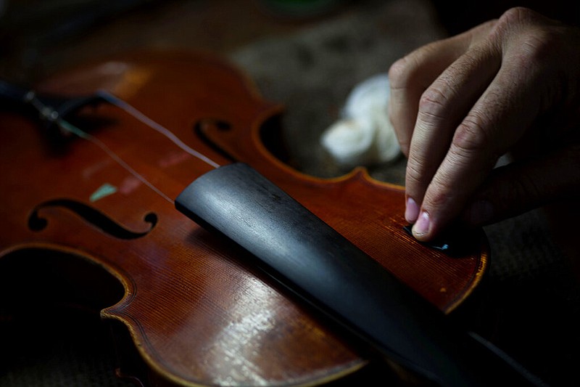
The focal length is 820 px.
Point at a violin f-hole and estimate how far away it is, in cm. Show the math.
Position in the image: (89, 219)
Endpoints: (32, 210), (153, 228)
Apparent span = √((153 − 32)² + (228 − 210)²) = 122 px
Physical span ≈ 6.8 cm
Distance from the camera = focal length × physical span ÷ apparent span = 820 × 6.8 ÷ 122 = 45.7 cm
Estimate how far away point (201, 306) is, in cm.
38.2
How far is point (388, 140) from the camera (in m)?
0.538
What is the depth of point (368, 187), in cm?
43.1
